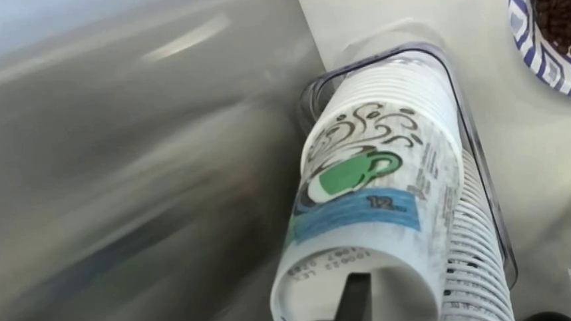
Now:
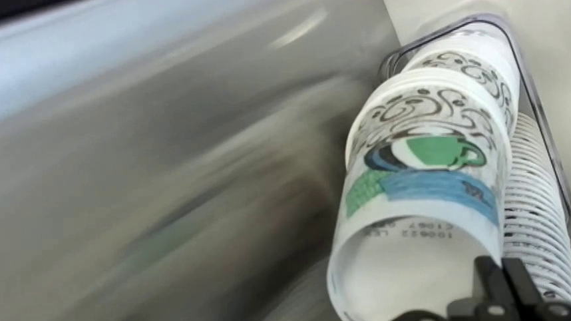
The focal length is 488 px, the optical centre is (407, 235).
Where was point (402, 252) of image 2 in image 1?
out of view
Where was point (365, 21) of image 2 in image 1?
[283, 38]
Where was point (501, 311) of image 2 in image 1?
on the gripper
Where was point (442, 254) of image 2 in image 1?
out of view
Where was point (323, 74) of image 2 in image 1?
[229, 101]
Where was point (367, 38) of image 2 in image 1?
[284, 58]
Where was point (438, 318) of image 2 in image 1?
on the gripper
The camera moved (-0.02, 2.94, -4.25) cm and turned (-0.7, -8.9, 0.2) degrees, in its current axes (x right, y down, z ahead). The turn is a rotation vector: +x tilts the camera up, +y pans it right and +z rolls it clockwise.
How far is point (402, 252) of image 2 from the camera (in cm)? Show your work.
Same point in image 1: out of view, so can't triangulate
Depth ≈ 17.1 cm
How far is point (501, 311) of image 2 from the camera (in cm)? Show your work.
Same point in image 1: it moves with the camera, so can't triangulate
Depth ≈ 12.8 cm
